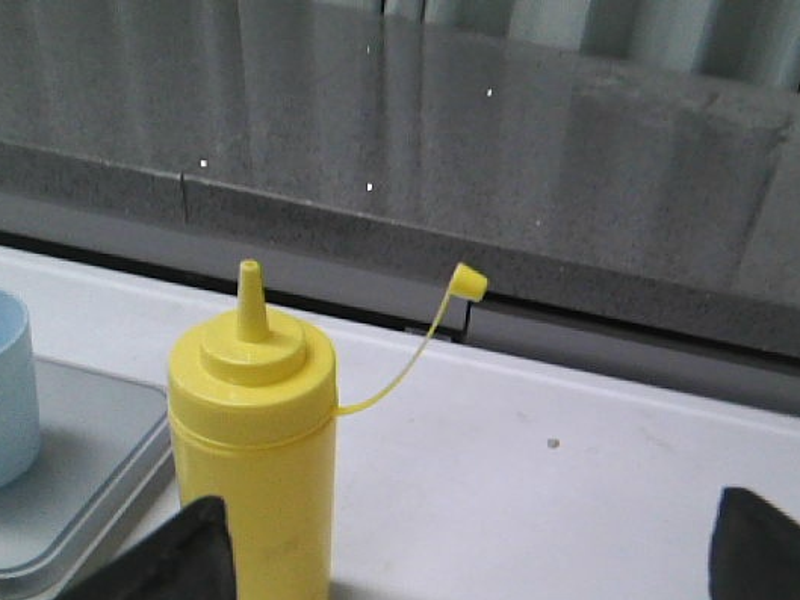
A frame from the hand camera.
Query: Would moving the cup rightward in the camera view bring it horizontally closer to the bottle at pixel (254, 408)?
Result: yes
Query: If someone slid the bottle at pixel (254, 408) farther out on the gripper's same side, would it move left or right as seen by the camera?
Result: left
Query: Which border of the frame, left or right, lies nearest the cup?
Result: left
